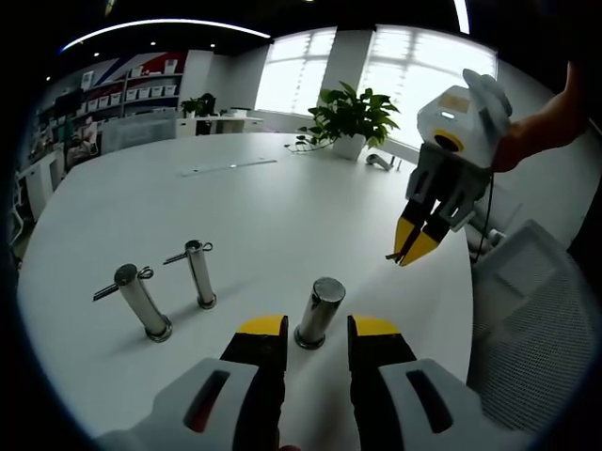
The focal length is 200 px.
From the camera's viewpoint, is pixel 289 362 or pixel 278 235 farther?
pixel 278 235

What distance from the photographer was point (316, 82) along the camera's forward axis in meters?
2.610

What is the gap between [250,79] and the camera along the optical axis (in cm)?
341.2

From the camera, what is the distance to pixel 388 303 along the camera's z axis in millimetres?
194

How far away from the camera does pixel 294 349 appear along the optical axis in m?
0.134

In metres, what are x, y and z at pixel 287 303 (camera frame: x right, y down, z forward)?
(-0.025, 0.068, 0.171)

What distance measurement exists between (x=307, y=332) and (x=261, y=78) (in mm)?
4705

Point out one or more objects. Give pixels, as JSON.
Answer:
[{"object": "mesh chair", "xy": [536, 320]}]

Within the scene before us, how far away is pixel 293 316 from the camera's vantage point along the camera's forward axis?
16.1 cm

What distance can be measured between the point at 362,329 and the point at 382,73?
2983mm

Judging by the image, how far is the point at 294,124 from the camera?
3.079 meters

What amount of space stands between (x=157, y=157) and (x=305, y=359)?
26.54 inches

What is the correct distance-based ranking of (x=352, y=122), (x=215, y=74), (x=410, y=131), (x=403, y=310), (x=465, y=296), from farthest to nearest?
1. (x=215, y=74)
2. (x=410, y=131)
3. (x=352, y=122)
4. (x=465, y=296)
5. (x=403, y=310)

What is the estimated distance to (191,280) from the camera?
162 mm

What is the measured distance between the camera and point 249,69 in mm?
3344

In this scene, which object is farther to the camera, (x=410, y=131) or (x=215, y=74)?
(x=215, y=74)

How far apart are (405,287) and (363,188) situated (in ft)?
1.171

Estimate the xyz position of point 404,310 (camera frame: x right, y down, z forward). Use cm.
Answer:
(9.9, 8.9, 18.8)
